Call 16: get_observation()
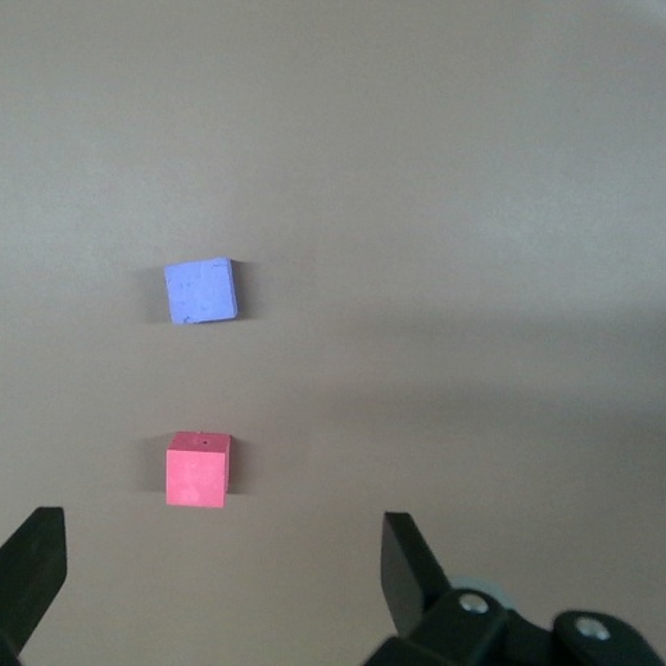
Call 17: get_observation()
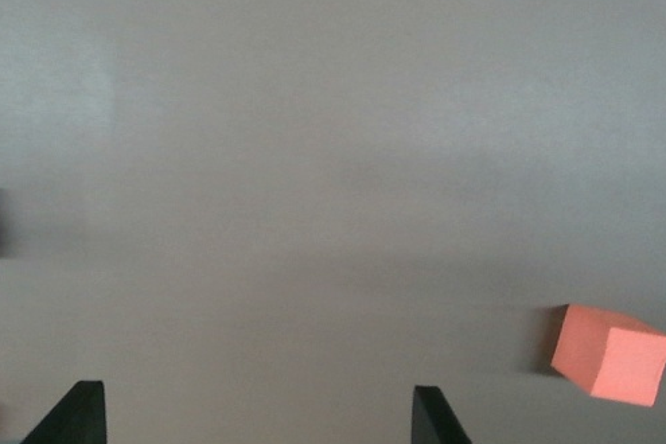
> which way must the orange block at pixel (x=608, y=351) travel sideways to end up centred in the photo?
Left.
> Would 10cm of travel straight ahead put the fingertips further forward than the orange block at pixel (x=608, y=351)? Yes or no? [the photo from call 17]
No.
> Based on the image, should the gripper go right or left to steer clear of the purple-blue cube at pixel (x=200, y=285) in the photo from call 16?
Right.
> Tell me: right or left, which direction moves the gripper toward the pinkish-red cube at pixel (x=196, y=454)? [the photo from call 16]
Left.
